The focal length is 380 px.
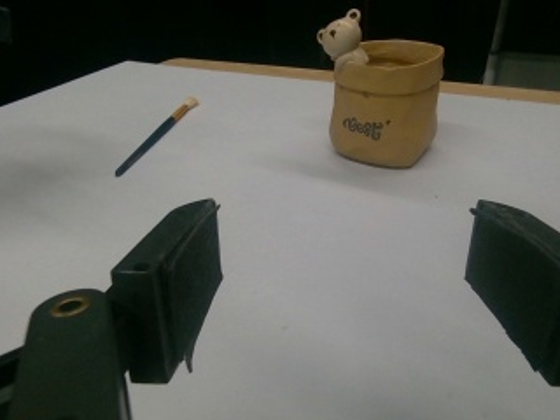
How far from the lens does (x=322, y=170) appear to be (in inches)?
11.80

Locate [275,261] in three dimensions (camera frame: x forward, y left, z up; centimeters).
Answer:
(22.4, 0.2, -3.0)

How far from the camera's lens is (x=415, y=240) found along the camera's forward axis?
220 mm

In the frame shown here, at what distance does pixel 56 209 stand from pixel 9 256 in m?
0.05

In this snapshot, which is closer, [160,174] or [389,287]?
[389,287]

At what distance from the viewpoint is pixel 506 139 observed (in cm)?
30.0

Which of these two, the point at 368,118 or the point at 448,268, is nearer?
the point at 448,268

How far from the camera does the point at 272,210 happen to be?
0.870 feet

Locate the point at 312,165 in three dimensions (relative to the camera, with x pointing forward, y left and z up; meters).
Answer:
(0.309, -0.027, 0.036)

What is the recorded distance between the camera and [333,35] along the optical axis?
257 mm

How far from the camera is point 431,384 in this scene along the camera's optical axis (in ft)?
0.50

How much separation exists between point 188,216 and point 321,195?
189 millimetres

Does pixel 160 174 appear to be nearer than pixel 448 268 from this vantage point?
No

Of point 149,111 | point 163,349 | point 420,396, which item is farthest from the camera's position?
point 149,111

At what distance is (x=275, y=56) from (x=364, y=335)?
1.56m

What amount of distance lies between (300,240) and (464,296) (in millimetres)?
99

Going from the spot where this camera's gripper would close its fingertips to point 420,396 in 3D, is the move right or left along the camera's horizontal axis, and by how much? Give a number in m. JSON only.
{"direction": "right", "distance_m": 0.039}

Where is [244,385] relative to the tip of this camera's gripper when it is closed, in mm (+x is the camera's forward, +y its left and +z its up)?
(54, 33, -70)

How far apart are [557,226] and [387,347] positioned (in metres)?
0.13

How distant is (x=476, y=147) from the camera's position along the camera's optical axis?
0.29 m

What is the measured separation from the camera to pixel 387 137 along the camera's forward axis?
10.49 inches

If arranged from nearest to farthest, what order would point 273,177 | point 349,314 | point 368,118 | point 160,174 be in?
point 349,314, point 368,118, point 273,177, point 160,174

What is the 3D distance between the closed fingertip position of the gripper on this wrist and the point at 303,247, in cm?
12.1

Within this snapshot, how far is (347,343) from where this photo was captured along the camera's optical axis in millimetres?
173

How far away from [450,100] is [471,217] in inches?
7.91

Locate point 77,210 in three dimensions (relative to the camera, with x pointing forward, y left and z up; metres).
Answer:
(0.301, 0.153, -0.001)

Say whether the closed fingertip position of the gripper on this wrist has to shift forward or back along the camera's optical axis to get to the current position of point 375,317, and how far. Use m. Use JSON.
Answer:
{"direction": "forward", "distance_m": 0.071}
